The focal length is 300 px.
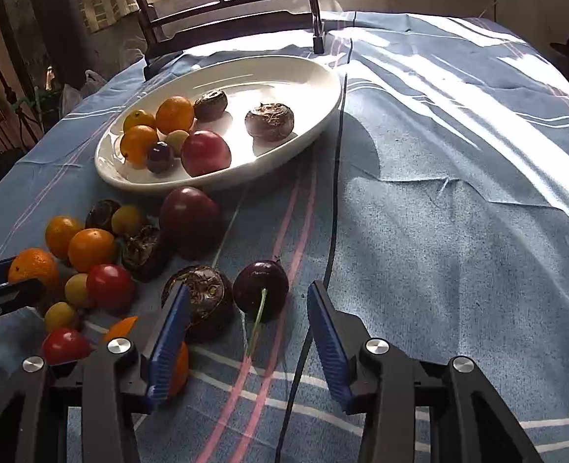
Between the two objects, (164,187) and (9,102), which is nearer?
(164,187)

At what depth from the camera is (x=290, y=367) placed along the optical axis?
5.13 inches

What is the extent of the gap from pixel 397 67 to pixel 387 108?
0.459 feet

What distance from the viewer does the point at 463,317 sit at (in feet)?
0.442

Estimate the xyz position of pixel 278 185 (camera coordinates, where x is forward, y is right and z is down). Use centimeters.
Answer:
(22.7, -0.4, -3.5)

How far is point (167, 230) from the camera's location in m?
0.179

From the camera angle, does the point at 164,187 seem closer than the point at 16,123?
Yes

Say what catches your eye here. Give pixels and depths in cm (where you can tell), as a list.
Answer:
- water chestnut [201,295]
- thin black cable [334,197]
- dark cherry [256,287]: 14.6 cm
- mandarin [33,267]: 15.6 cm

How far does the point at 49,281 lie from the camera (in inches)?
6.37

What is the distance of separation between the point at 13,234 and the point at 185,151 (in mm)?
252

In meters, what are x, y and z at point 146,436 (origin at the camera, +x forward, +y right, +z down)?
(0.112, -0.063, 0.102)

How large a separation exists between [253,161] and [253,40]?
0.486 m

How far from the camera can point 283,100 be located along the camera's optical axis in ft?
0.985

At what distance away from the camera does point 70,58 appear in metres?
1.124

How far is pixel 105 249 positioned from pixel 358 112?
252 mm

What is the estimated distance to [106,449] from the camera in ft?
0.133

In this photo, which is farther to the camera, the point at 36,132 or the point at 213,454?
the point at 36,132

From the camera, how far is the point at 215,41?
0.498 m
